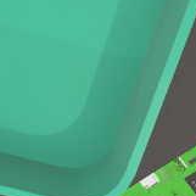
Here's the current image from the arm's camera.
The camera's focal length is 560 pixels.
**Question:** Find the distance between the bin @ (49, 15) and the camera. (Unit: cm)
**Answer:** 39.3 cm

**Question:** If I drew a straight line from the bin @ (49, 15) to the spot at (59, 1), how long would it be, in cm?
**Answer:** 1.2 cm

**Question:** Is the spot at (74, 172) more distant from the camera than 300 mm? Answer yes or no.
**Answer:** yes

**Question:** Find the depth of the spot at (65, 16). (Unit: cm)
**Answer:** 39.4 cm

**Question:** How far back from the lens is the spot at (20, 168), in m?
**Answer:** 0.414 m

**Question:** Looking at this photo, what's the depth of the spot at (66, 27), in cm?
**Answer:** 39.7 cm

